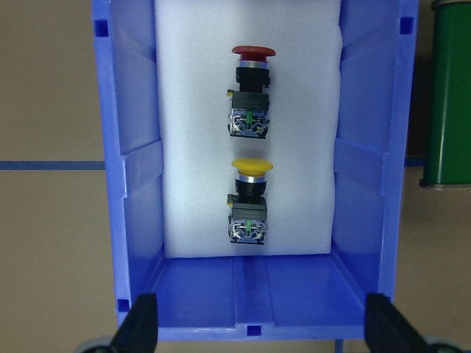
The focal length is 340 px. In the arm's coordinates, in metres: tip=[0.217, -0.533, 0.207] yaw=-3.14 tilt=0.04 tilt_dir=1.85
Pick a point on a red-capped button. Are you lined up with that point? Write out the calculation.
Red-capped button: at (251, 53)
Spot straight below the gripper: (250, 215)
Error right in the picture ~ 0.002 m
Error up in the picture ~ 0.142 m
Picture right, in the arm's axes = (cos(yaw), sin(yaw)) = (cos(-3.14), sin(-3.14)) = (-1.000, -0.002)
Picture up, in the arm's axes = (-sin(yaw), cos(yaw)) = (0.002, -1.000)
Move = error right * picture right + error up * picture up = 0.002 * (-1.000, -0.002) + 0.142 * (0.002, -1.000) = (-0.002, -0.142) m
Goal = tip + move = (0.217, -0.533) + (-0.002, -0.142) = (0.215, -0.675) m
Length of the move = sqrt((-0.002)**2 + (-0.142)**2) = 0.142 m
Lined up (within 0.02 m)? 0.142 >= 0.02, so no
